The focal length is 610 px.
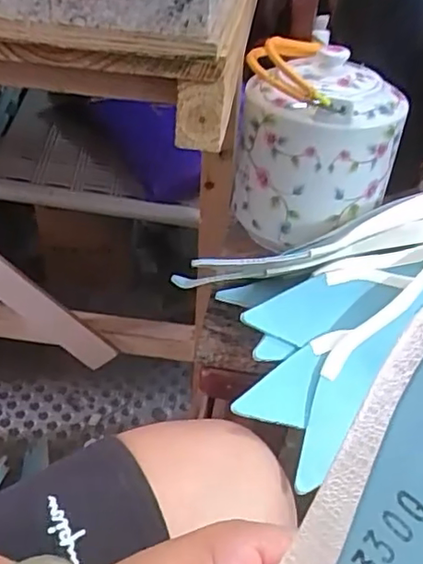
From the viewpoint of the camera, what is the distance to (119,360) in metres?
1.08

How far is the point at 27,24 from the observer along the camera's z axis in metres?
0.44

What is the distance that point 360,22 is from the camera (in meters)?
0.67

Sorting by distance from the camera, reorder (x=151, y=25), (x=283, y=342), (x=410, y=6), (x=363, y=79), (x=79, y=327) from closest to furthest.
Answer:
(x=151, y=25)
(x=283, y=342)
(x=363, y=79)
(x=410, y=6)
(x=79, y=327)

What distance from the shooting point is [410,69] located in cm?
69.5

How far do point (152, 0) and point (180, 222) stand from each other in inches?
25.25

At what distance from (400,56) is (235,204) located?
0.25 metres

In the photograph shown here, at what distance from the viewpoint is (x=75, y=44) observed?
1.463 feet

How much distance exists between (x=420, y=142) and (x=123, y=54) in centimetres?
42.7

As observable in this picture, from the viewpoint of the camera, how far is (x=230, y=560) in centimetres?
17.9

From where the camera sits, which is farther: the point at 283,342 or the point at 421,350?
the point at 283,342

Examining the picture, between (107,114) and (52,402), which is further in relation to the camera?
(107,114)

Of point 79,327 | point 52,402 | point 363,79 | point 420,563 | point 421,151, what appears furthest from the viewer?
point 52,402

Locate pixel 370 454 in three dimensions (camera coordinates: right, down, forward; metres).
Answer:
(0.044, 0.048, 0.169)

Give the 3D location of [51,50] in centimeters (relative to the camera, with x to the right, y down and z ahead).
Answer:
(-11.9, -17.1, 45.4)

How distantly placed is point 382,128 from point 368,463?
427 mm

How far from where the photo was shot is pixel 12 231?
131.3 centimetres

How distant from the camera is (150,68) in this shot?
0.46 metres

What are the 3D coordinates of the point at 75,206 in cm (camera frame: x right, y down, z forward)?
(-23.7, -13.1, 105.6)

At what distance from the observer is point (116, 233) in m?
1.28

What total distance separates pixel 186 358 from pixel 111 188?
14.01 inches

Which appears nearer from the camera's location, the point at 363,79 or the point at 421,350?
the point at 421,350

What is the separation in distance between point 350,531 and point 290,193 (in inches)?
17.10
